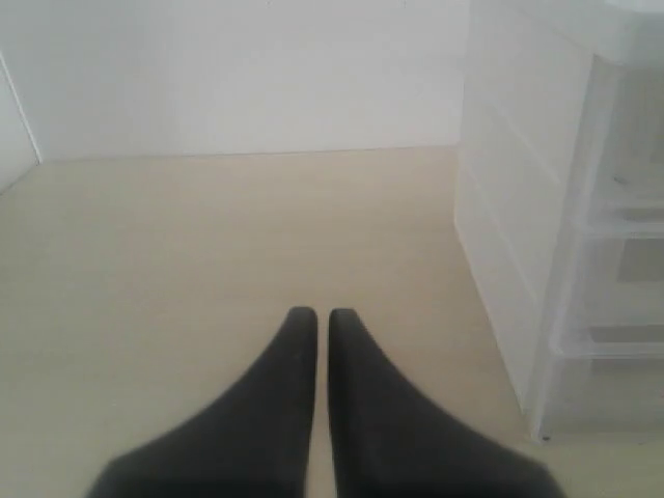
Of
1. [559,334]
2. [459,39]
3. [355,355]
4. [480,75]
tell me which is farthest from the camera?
[459,39]

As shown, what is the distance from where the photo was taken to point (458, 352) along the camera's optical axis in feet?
1.190

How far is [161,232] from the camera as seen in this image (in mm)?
535

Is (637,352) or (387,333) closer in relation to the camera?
(637,352)

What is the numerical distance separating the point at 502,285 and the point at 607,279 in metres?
0.106

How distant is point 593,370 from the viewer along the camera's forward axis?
27.4cm

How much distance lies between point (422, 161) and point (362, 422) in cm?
59.9

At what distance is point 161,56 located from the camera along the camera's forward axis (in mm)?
644

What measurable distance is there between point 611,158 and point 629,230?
0.038 metres

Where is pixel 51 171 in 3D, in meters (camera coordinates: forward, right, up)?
(0.694, -0.375, 0.073)

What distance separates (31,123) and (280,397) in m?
0.756

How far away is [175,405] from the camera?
1.106 feet

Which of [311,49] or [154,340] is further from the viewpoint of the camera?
[311,49]

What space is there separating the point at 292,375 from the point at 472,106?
1.177 feet

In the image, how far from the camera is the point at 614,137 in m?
0.206

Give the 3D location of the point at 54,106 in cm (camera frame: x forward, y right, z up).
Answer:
(68.3, -36.5, 15.8)

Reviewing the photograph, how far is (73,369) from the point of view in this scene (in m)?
0.372

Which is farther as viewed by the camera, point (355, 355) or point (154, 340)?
point (154, 340)

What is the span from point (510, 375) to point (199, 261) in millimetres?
289

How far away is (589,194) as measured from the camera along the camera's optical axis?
0.724 feet

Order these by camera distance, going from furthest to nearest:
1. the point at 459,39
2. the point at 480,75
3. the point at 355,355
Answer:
the point at 459,39, the point at 480,75, the point at 355,355

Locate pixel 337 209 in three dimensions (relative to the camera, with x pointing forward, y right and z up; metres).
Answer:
(0.555, 0.008, 0.018)

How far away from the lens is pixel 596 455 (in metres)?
0.289
